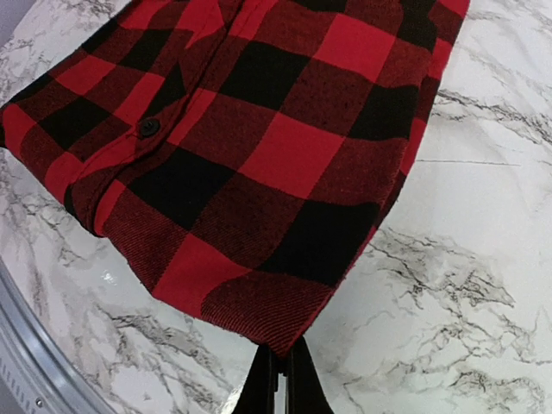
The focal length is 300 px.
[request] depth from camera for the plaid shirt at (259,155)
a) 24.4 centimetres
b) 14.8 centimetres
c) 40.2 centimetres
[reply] b
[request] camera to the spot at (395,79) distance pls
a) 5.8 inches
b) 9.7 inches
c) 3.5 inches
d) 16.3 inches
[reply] a
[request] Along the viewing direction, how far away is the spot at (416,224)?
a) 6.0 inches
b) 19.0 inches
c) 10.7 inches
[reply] a
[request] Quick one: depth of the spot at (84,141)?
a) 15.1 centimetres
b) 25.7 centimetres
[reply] a
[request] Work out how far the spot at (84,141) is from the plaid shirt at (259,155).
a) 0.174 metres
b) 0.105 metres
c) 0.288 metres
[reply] b
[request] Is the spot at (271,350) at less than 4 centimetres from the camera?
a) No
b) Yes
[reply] a
